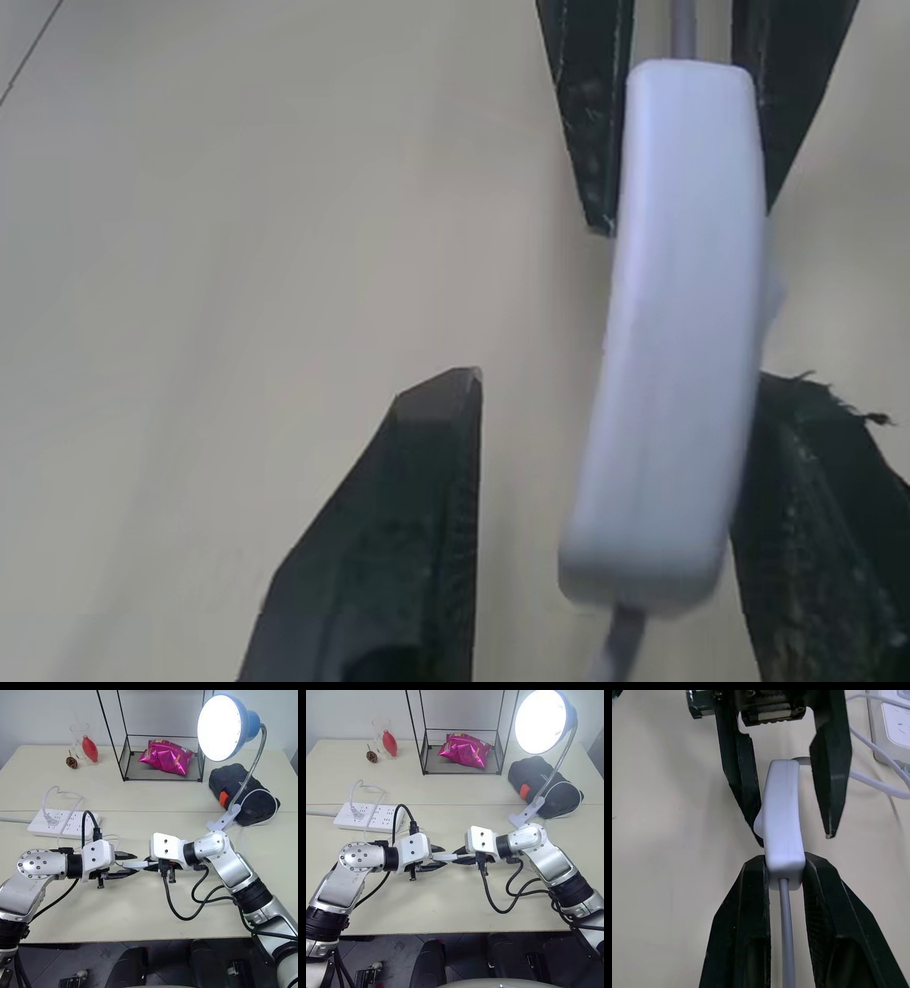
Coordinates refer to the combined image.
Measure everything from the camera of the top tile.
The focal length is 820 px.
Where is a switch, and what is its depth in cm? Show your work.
Pixel: (677, 339)
Edges: (636, 608), (719, 63)
Apparent size = sqrt((719 - 636)**2 + (608 - 63)**2) = 551 px
True size ~ 5.3 cm
Distance = focal length * true size / apparent size = 820 * 5.3 / 551 = 7.9 cm
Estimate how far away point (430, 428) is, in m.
0.084
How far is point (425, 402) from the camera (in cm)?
8.8
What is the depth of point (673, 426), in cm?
7.0
